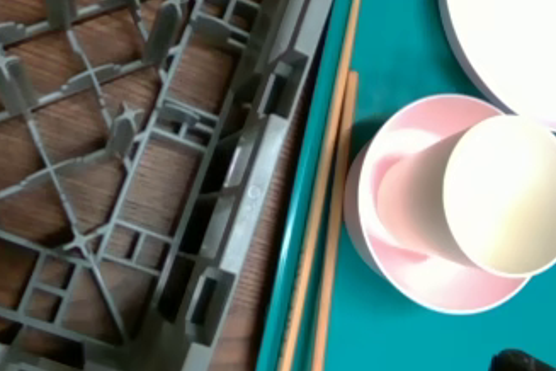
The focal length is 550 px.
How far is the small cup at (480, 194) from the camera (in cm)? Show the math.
Actual span ≈ 7.2 cm
Opposite edges: (461, 264), (502, 117)
Apparent span = √((502 - 461)² + (264 - 117)²) = 153 px
Depth = focal length × actual span / apparent span = 550 × 7.2 / 153 = 25.9 cm
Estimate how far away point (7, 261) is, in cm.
28.7
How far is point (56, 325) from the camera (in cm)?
27.8
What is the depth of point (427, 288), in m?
0.31
